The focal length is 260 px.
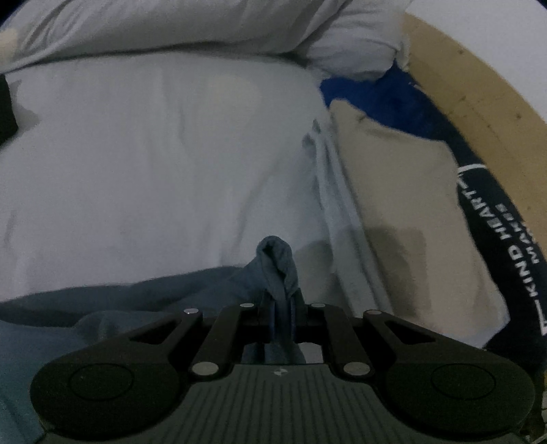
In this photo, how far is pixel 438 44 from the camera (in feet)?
2.01

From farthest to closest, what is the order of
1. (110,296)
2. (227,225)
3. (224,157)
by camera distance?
(224,157) > (227,225) > (110,296)

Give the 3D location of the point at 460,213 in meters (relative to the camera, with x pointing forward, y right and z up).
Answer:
(0.302, 0.262, 0.029)

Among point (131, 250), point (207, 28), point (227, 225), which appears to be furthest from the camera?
point (207, 28)

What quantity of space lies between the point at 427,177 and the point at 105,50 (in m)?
0.53

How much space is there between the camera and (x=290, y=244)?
0.761ft

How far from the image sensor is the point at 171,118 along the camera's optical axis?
0.25m

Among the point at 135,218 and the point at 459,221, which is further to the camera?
the point at 459,221

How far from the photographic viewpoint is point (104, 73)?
0.24 metres

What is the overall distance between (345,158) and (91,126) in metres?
0.27

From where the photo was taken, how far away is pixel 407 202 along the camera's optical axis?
9.56 inches

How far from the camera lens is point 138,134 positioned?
22.1 cm

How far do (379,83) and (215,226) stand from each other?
59.6cm

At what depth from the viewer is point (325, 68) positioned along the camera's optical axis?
53.2 centimetres

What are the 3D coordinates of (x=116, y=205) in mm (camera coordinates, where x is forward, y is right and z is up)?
(175, -133, 23)

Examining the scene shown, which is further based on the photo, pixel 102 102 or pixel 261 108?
pixel 261 108

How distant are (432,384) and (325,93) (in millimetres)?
558

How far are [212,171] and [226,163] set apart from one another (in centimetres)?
2.1

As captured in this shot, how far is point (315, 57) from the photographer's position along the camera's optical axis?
0.51 m

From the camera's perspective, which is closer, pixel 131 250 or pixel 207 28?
pixel 131 250

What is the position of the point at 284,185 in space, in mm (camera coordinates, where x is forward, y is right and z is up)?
(271, 4, 51)

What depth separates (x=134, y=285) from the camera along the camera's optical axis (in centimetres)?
15.4

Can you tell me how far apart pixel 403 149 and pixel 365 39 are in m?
0.39
